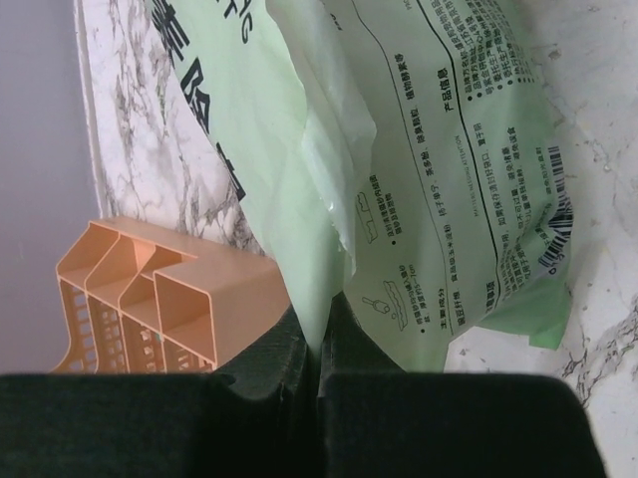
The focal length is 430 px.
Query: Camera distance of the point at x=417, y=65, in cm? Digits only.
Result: 17.2
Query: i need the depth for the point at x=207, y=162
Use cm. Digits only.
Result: 44.8
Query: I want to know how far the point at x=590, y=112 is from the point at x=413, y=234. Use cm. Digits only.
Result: 13.1
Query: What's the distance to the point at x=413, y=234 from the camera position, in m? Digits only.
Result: 0.175
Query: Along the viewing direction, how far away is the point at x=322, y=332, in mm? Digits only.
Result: 101
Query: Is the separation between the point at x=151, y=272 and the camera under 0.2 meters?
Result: No
